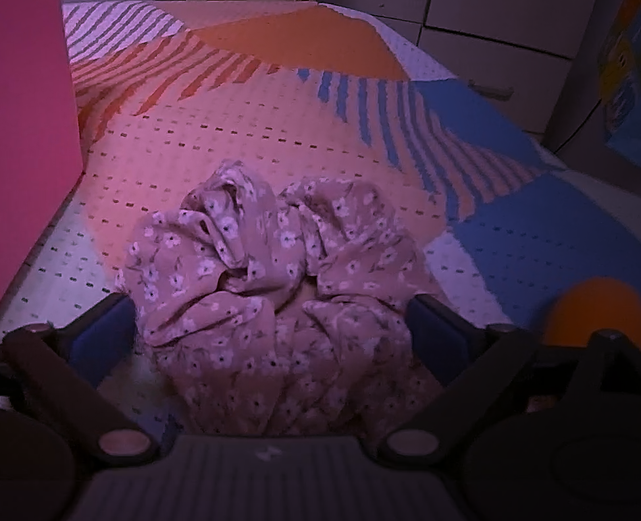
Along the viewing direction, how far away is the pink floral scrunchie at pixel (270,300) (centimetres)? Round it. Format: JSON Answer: {"result_cm": 14}
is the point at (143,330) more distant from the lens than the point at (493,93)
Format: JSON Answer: {"result": false}
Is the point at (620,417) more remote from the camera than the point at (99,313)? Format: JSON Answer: {"result": false}
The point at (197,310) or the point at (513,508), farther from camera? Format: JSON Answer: {"result": "point at (197,310)"}
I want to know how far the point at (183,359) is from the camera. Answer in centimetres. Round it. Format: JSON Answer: {"result_cm": 13}
